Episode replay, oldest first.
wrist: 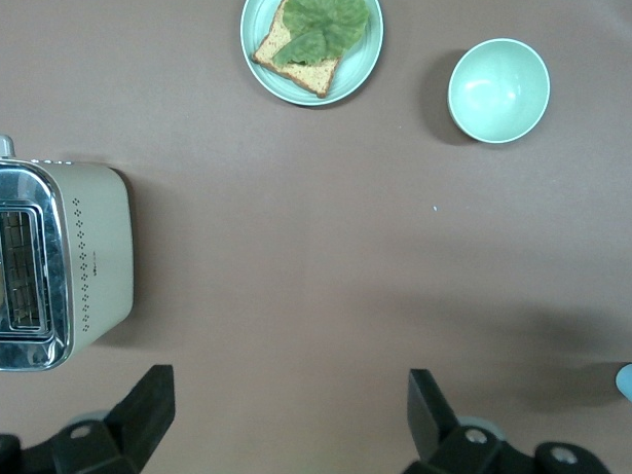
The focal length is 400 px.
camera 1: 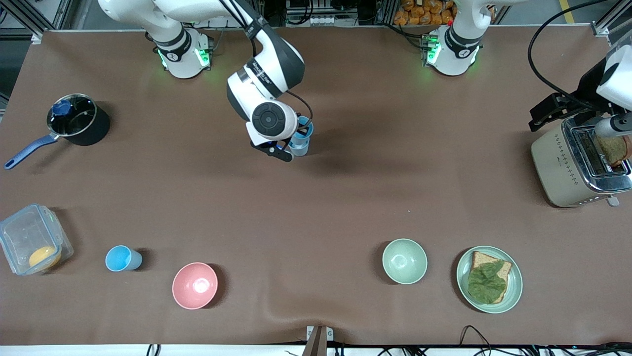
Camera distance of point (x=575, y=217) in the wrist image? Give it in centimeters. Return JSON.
{"estimate_cm": 60.4}
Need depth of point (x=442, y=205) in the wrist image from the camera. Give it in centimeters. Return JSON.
{"estimate_cm": 60.6}
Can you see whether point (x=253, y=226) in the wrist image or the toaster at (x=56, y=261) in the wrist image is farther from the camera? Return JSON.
{"estimate": "point (x=253, y=226) in the wrist image"}
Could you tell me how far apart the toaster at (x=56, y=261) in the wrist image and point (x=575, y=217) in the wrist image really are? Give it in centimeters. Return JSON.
{"estimate_cm": 71.2}
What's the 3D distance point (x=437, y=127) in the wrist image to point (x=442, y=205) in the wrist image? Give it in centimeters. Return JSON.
{"estimate_cm": 11.5}
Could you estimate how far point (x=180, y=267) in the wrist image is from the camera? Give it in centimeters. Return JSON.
{"estimate_cm": 63.0}
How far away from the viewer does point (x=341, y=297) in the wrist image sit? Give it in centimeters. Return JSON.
{"estimate_cm": 63.1}
